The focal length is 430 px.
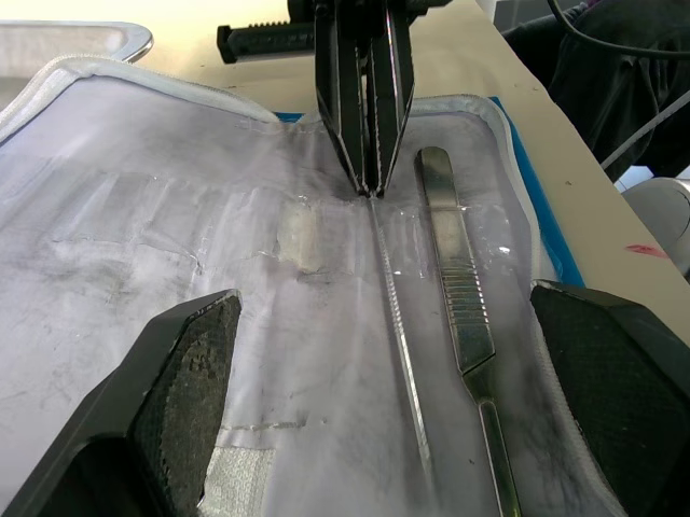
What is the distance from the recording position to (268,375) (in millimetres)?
94

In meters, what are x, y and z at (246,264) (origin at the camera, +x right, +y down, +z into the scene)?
(-0.027, 0.003, 0.113)

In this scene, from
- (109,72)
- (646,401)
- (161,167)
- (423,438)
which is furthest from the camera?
(109,72)

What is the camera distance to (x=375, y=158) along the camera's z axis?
0.414 ft

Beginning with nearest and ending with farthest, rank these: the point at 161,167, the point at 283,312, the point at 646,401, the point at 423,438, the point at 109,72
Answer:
the point at 646,401, the point at 423,438, the point at 283,312, the point at 161,167, the point at 109,72

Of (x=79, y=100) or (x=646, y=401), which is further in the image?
(x=79, y=100)

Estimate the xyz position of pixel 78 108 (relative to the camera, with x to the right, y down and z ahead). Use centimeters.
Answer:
(-10.5, -5.8, 16.5)

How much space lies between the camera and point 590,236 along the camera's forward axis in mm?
117

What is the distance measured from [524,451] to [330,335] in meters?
0.046

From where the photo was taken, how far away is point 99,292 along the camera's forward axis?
0.351ft

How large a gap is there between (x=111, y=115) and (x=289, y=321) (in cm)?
11.9

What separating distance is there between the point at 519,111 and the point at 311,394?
139mm

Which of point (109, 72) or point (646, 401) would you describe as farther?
point (109, 72)

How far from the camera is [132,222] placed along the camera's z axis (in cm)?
12.2

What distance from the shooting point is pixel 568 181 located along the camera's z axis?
13.4 cm

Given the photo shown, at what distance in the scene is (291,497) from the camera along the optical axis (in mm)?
77

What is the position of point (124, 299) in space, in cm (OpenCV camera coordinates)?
(-5.6, 1.1, 10.6)

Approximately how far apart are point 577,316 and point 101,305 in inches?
4.23

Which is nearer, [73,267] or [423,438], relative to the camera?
[423,438]

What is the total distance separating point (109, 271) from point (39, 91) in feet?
0.366

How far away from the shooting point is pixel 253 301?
10.5cm

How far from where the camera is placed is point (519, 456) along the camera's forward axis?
80mm

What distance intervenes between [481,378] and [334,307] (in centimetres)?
3.7
